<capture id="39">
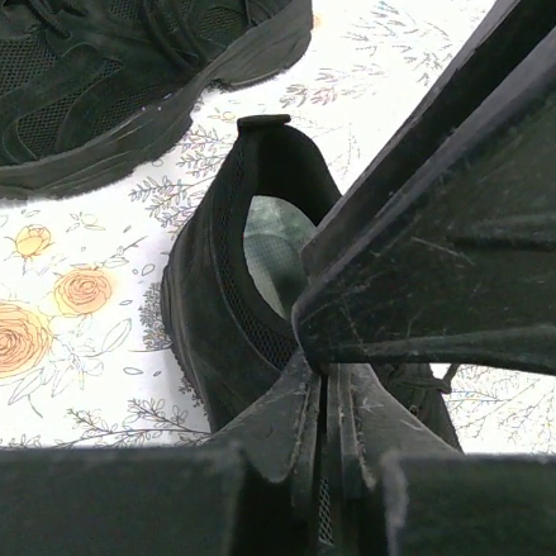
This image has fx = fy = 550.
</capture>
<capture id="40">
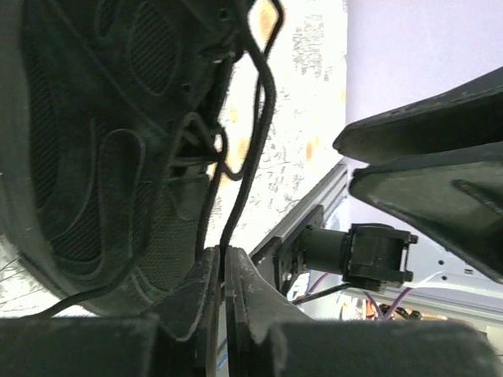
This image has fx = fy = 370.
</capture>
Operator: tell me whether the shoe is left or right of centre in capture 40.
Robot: left
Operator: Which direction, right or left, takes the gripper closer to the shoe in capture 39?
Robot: left
